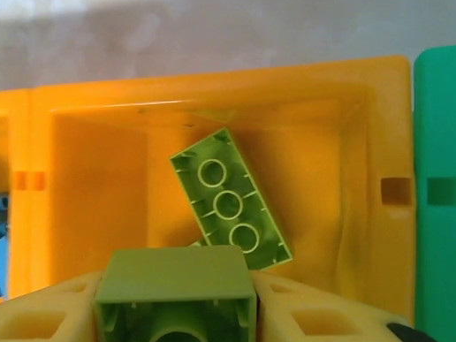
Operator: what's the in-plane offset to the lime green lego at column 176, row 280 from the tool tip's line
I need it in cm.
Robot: left 0.1 cm and up 1.3 cm
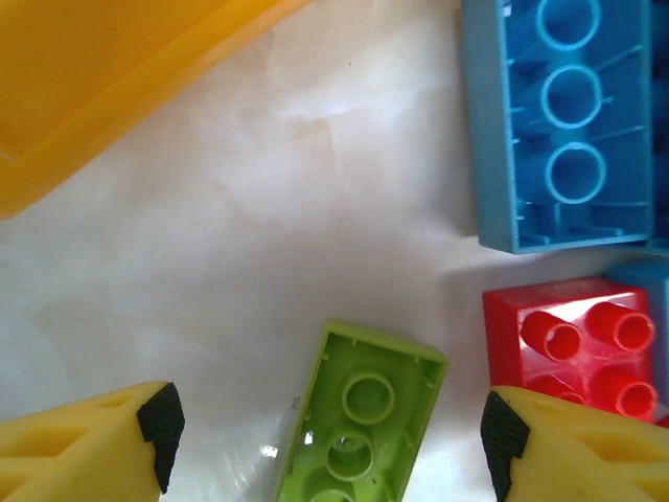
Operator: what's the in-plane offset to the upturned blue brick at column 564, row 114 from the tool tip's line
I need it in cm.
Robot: right 5.2 cm and up 6.0 cm
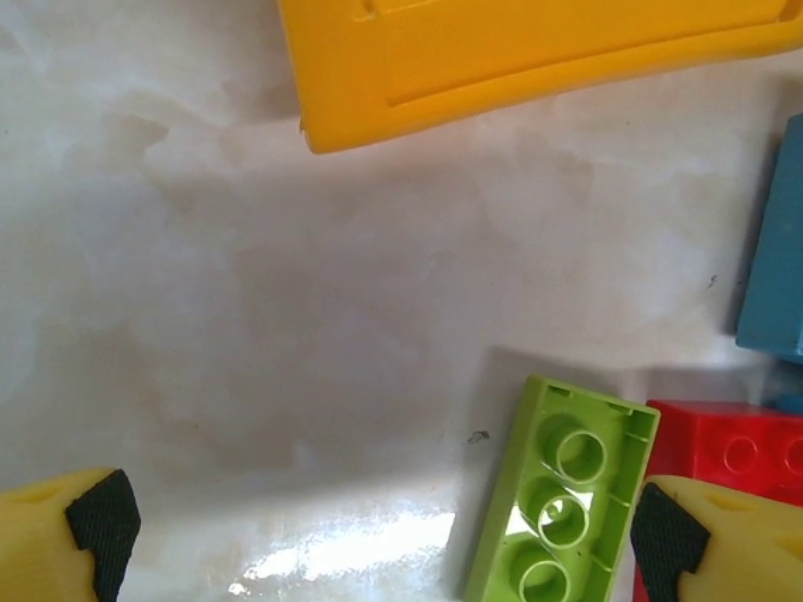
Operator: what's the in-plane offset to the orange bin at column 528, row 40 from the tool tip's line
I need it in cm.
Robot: right 2.7 cm and up 7.0 cm
